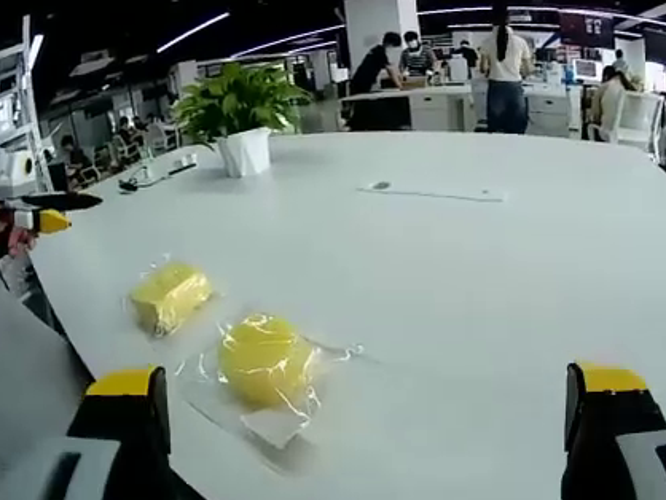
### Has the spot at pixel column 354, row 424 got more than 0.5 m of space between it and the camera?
no

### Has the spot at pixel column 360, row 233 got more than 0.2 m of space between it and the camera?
yes

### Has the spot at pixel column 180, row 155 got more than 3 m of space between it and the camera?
no

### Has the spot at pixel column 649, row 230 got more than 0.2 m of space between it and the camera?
yes

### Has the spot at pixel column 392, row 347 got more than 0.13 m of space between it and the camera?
yes

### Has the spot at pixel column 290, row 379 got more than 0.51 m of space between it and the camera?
no

